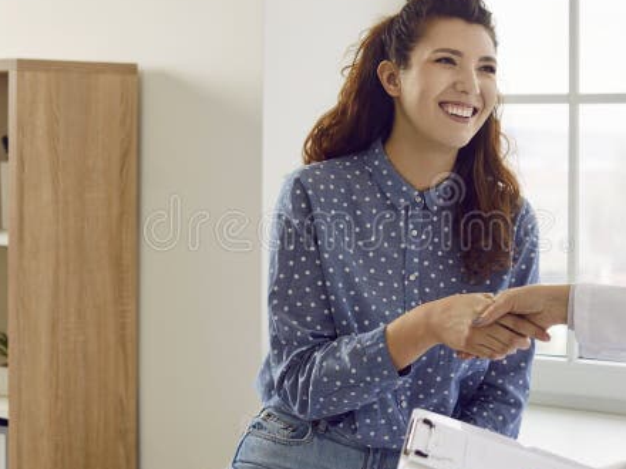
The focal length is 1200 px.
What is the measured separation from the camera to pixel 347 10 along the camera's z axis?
2556mm

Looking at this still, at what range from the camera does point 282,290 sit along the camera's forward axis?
1862 millimetres

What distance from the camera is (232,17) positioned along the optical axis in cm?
245

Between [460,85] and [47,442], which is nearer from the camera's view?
[460,85]

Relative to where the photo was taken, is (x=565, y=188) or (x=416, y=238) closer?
(x=416, y=238)

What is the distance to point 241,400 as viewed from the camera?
2.50 meters

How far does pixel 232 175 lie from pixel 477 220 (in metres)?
0.70

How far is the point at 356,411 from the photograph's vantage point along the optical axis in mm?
1819

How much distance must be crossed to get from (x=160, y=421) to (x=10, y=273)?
0.47 m

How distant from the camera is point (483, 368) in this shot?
1.94 meters

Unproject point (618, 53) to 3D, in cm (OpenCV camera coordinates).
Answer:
(62, -37, 242)

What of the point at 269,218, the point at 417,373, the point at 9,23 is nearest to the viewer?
the point at 417,373

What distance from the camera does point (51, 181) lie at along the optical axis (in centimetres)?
248

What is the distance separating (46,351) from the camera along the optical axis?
2491 mm

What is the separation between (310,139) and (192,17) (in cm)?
61

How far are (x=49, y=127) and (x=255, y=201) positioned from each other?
45cm

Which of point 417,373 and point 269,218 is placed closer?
point 417,373

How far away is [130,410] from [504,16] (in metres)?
1.18

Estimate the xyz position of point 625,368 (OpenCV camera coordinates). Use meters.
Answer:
(0.64, 0.27, 2.43)

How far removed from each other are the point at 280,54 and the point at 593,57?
2.11 ft

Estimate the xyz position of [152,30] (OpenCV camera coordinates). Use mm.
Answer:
(-346, -442, 2606)

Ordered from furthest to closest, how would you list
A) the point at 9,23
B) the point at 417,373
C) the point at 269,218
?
the point at 9,23 > the point at 269,218 > the point at 417,373

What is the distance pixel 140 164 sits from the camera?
2641 millimetres
